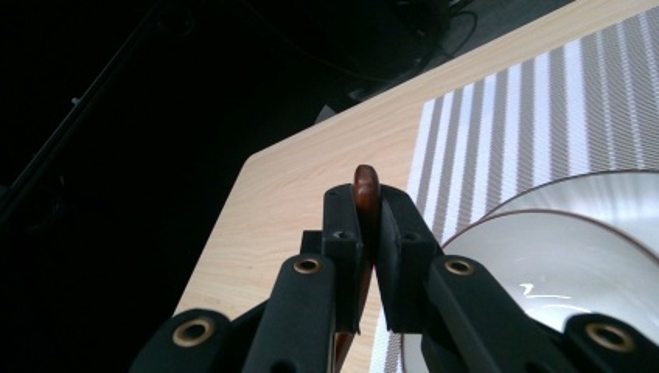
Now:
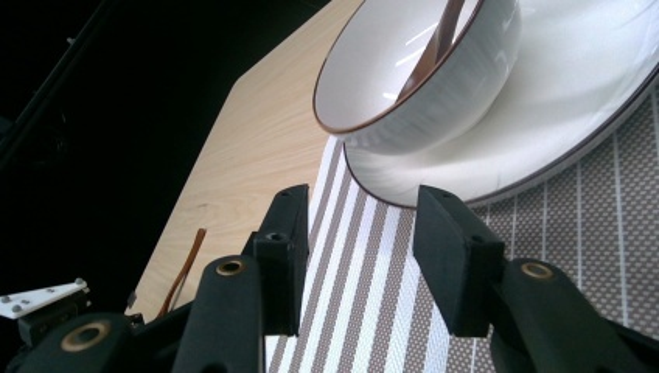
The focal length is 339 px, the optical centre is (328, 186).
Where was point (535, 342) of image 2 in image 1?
on the gripper
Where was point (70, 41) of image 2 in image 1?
[75, 101]
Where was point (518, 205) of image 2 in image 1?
out of view
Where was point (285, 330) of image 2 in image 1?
on the gripper
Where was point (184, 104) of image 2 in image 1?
[187, 160]
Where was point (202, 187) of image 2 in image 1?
[215, 289]
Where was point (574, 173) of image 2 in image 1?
out of view
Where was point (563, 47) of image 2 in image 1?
out of view
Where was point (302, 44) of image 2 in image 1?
[328, 146]
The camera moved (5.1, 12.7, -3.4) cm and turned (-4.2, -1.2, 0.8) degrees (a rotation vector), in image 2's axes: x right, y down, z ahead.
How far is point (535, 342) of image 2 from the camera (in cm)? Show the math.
Same point in image 1: it moves with the camera, so can't triangulate
Depth ≈ 5.2 cm
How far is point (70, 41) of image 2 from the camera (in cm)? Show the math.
Same point in image 1: (75, 101)
Lens distortion: small
Corrected for the turn = (75, 101) rotated by (4.2, 1.2, -0.8) degrees = (79, 79)
Shift in y = 79 - 41 = 38 px
Pixels from centre = 79 - 186 = -107 px
Depth = (focal length · move down - pixels from centre · move ahead) / shift = (339 · 12.7 - (-107) · (-3.4)) / 38 = (4305.3 - 363.8) / 38 = 3941.5 / 38 = 103.7 cm
